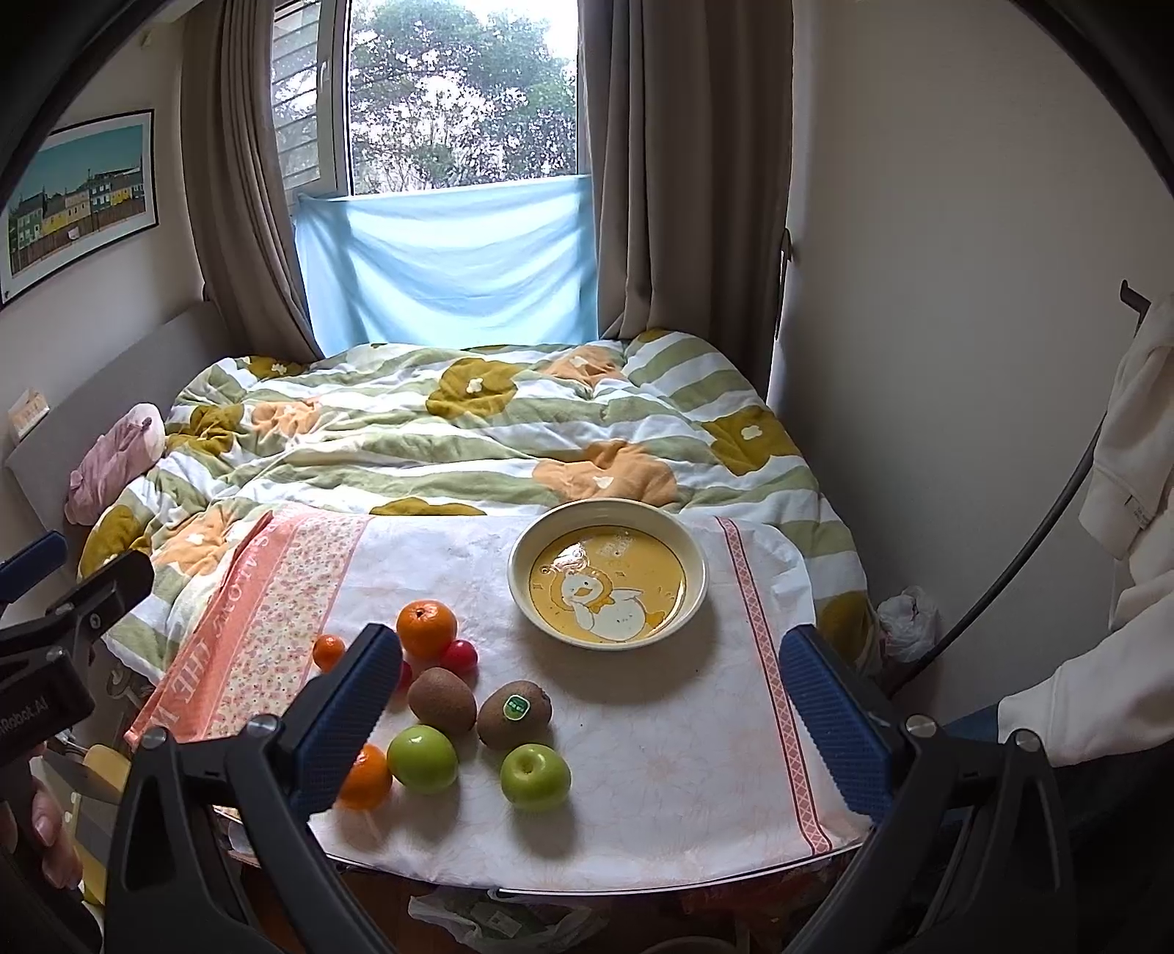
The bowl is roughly 7.8 inches across.
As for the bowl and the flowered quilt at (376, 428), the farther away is the flowered quilt.
